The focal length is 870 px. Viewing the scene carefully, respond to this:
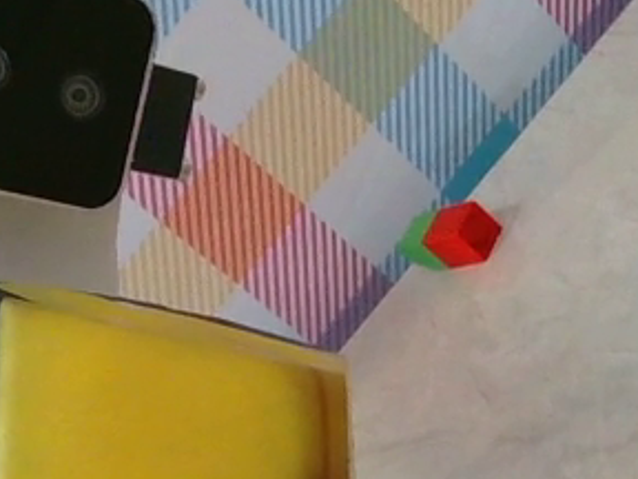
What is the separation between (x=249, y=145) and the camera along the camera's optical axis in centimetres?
72.0

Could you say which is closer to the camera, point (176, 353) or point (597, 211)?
point (176, 353)

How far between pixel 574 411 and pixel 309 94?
1.227ft

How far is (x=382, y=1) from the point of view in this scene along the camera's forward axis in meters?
0.732

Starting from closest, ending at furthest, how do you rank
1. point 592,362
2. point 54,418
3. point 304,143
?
point 54,418, point 592,362, point 304,143

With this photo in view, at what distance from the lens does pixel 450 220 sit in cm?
61.7

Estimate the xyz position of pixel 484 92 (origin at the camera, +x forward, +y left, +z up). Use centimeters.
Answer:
(77.5, -14.2, 12.7)

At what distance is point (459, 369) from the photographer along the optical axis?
1.804 ft

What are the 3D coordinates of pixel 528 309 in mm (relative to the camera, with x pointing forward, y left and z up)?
(537, -127, -43)

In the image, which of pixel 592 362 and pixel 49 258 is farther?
pixel 592 362

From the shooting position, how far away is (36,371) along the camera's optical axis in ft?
0.293

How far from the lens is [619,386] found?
1.436 feet

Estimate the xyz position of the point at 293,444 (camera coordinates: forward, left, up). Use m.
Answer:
(0.084, 0.003, -0.020)

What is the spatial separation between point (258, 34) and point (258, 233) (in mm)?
162

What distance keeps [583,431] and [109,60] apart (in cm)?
34.6

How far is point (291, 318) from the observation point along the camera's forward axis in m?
0.758

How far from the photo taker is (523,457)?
1.489ft

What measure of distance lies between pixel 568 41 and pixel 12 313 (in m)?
0.763

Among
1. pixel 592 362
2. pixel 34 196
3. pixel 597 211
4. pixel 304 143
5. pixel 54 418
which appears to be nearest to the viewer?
pixel 54 418

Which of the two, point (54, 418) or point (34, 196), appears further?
point (34, 196)

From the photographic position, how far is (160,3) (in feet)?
2.226

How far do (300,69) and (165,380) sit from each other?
2.139 ft

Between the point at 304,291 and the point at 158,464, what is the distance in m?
0.674
